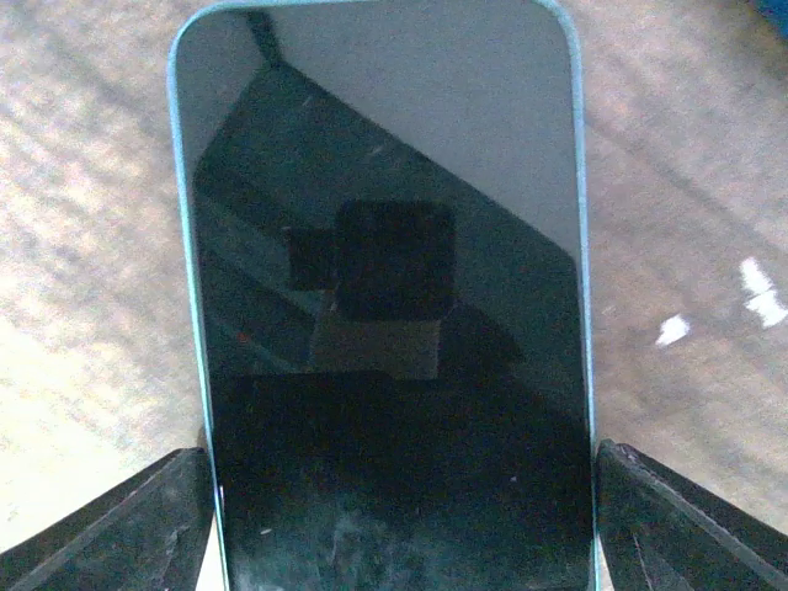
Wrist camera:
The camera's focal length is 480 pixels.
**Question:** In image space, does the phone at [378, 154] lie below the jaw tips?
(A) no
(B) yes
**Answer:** A

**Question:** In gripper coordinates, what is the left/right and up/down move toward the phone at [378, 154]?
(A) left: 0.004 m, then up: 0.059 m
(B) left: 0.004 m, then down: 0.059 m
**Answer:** A

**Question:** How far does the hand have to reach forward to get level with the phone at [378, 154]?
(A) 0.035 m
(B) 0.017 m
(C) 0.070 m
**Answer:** B

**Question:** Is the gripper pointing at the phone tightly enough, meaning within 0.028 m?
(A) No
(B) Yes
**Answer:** A

